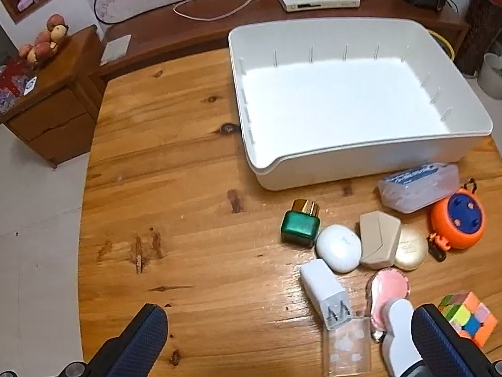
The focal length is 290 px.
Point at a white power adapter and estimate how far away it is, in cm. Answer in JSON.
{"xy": [326, 294], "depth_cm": 24.4}
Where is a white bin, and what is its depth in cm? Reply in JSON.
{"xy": [347, 97], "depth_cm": 40.1}
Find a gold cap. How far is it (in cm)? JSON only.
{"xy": [308, 207], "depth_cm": 31.0}
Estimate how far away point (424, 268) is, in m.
0.32
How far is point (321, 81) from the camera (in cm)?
41.1
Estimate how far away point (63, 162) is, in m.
1.14
